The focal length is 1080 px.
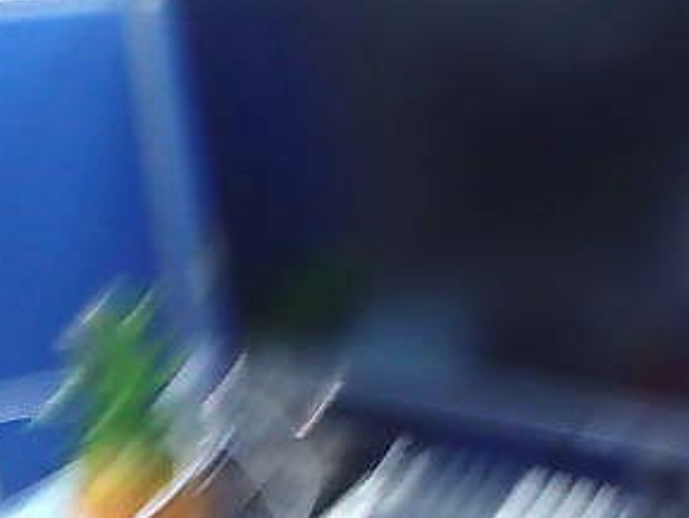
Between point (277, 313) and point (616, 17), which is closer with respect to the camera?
point (616, 17)

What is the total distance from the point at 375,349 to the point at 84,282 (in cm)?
34.6

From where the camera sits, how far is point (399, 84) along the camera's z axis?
2.129 ft

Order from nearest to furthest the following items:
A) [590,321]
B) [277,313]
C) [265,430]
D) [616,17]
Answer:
[616,17]
[590,321]
[277,313]
[265,430]

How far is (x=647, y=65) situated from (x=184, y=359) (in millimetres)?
610

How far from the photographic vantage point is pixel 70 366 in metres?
0.98

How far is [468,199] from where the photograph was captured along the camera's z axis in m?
0.64

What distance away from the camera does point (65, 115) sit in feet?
3.09

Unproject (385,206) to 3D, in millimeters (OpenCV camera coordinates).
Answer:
(25, -33, 687)

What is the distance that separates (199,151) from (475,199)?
0.747 ft

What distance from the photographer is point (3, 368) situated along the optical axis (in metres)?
0.94

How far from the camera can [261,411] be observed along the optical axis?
877 millimetres

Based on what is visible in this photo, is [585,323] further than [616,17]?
Yes

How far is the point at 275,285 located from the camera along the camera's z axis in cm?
77.1

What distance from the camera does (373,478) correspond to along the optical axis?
874mm

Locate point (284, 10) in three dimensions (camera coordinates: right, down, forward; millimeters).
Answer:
(-39, -157, 685)

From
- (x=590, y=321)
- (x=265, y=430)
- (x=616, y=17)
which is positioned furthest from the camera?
(x=265, y=430)

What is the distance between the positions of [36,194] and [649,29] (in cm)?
57.3

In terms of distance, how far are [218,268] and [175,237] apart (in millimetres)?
232

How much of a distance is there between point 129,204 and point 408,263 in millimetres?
388

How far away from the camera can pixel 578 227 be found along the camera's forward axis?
1.981ft

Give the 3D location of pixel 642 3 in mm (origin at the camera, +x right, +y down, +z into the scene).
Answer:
(152, -130, 534)

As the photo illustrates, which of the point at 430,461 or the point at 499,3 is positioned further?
the point at 430,461
